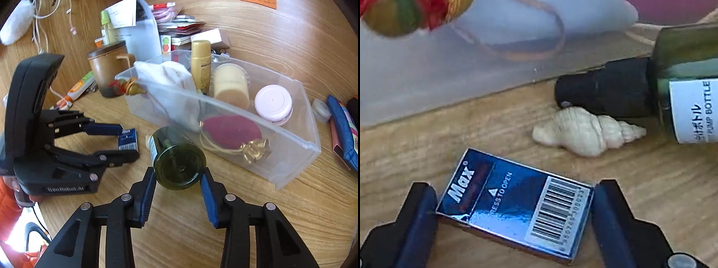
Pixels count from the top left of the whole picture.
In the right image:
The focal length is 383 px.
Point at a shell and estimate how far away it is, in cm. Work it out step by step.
Position in the image: (588, 132)
Opposite edges: (581, 156), (594, 114)
Apparent size = sqrt((594 - 581)**2 + (156 - 114)**2) = 44 px
Actual size ~ 1.6 cm
Distance from the camera = focal length * actual size / apparent size = 383 * 1.6 / 44 = 13.9 cm
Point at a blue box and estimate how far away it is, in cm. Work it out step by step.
Position in the image: (515, 212)
Opposite edges: (449, 182), (585, 227)
Apparent size = sqrt((585 - 449)**2 + (227 - 182)**2) = 143 px
Actual size ~ 4.7 cm
Distance from the camera = focal length * actual size / apparent size = 383 * 4.7 / 143 = 12.6 cm
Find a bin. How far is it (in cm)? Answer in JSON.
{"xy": [417, 91], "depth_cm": 14.3}
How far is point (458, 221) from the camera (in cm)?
11.7
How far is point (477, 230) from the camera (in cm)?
11.7
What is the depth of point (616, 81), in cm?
13.1
